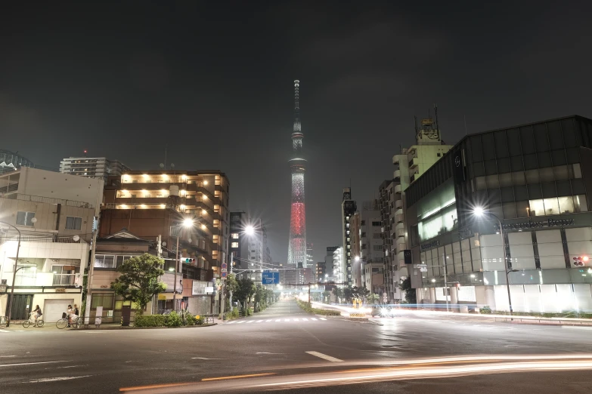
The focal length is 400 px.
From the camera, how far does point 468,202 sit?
212 feet

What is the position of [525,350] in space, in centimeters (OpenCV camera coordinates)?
(973, 653, 1683)

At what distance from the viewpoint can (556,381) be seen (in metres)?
10.3

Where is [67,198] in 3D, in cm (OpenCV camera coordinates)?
(-3455, 29, 5997)

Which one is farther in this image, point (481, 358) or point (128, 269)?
point (128, 269)

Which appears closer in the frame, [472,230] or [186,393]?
[186,393]

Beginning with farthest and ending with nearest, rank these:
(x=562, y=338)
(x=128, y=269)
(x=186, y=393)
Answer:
(x=128, y=269) > (x=562, y=338) > (x=186, y=393)

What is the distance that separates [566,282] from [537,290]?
3.92 metres

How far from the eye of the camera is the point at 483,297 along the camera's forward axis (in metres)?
61.2

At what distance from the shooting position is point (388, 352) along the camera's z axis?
16750 mm

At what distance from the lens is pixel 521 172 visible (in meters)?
59.0

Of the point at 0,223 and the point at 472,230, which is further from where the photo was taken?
the point at 472,230

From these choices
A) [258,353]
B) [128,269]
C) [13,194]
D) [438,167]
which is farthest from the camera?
[438,167]

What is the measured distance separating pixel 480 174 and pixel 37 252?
202 feet

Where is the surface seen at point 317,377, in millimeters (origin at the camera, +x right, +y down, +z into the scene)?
(600, 4938, 10852)

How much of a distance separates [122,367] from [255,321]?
36.8 metres

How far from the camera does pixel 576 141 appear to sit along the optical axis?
180ft

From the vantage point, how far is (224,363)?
44.7 feet

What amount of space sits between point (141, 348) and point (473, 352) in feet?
48.0

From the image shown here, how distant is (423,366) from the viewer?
1259cm

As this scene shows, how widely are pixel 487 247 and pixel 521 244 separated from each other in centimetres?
455

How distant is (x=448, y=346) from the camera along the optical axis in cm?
1853

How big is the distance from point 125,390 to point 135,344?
1212cm
